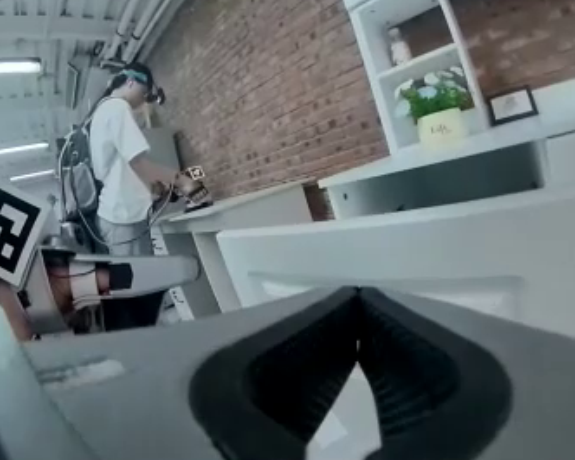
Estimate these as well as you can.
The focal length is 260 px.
**What is the distance between the spot at (291, 182) and the spot at (329, 116), measured point to point? (in feet) Digits only.**
1.3

**Tell me the distance from the viewpoint to the spot at (309, 54). (in feet) Digits only.**
3.7

**depth from camera for the spot at (283, 70)
(in feet) Digits only.**
4.1

**Say which is nearer to the lens: the spot at (193, 211) or the spot at (210, 106).**
spot at (193, 211)

